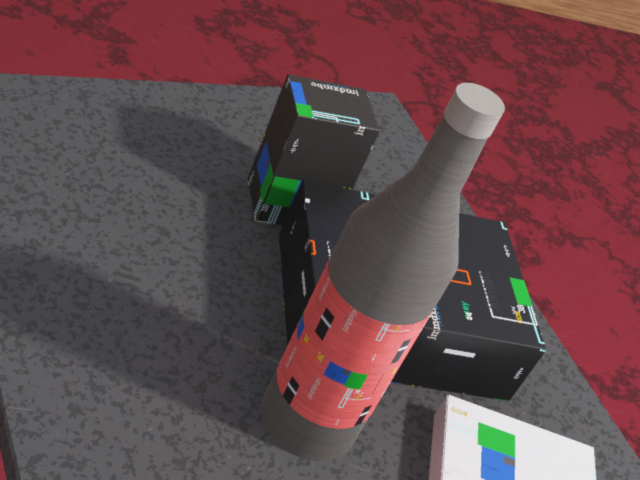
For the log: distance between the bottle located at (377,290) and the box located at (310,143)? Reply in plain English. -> Roughly 0.258 m in a straight line.
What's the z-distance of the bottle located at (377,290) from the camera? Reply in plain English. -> Estimated at 0.623 m.
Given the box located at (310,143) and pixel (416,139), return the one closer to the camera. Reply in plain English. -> The box located at (310,143) is nearer.
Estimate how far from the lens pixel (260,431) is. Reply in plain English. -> It's about 0.736 m away.
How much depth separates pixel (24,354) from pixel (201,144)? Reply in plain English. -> Looks like 0.246 m.
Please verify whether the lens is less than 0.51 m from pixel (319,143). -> no
